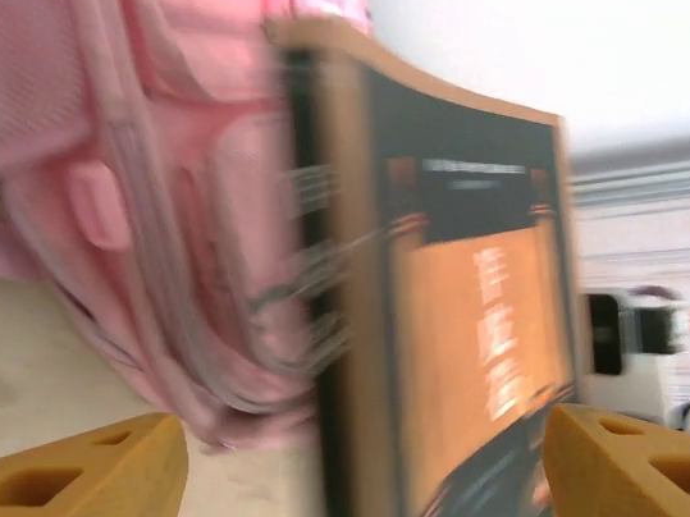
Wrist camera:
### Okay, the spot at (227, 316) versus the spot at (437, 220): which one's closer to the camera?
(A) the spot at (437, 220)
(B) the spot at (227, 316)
(A)

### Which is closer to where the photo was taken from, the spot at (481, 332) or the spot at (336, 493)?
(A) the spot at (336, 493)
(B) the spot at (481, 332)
(A)

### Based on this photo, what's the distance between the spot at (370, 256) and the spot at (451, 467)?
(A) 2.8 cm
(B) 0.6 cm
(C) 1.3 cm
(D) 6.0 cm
(D)

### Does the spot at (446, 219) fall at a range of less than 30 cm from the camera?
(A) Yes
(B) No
(A)

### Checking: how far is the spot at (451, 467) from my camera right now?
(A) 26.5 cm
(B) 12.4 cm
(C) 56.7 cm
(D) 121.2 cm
(B)

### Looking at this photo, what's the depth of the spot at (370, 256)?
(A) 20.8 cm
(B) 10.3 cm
(B)

